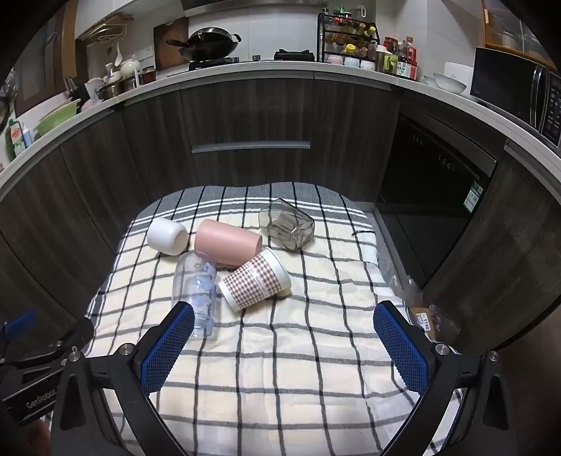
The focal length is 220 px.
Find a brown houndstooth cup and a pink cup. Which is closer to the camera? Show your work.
Brown houndstooth cup: at (263, 276), depth ≈ 29.8 cm
Pink cup: at (227, 244), depth ≈ 34.1 cm
Depths: 29.8 < 34.1
Answer: brown houndstooth cup
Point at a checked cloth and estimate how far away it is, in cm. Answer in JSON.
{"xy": [295, 374], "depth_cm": 25.1}
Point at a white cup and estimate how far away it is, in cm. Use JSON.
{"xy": [166, 236], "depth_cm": 35.7}
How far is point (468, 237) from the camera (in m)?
0.44
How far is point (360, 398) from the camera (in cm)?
21.8
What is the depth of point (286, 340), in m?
0.29
